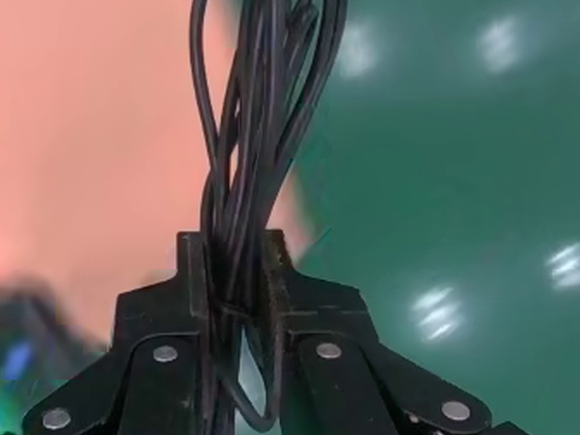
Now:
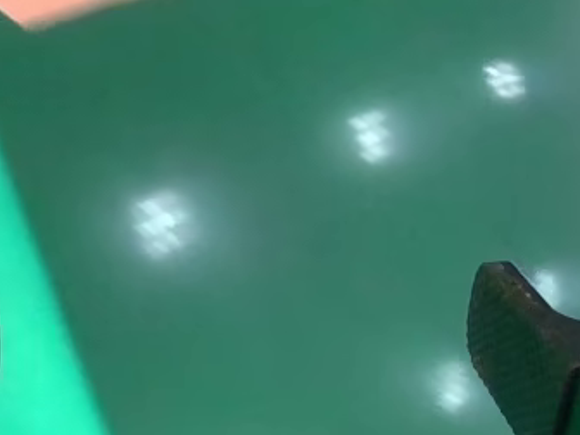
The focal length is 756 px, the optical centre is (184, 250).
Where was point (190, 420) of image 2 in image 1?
out of view
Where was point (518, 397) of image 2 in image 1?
on the gripper
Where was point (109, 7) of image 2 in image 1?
hidden
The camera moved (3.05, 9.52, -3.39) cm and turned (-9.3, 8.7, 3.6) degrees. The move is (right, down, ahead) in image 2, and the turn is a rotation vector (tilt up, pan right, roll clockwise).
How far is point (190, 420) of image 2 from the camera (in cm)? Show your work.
Match in image 1: out of view, so can't triangulate
Depth by eye ≈ 59.8 cm
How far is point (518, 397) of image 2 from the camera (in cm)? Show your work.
Match in image 1: it moves with the camera, so can't triangulate
Depth by eye ≈ 12.9 cm
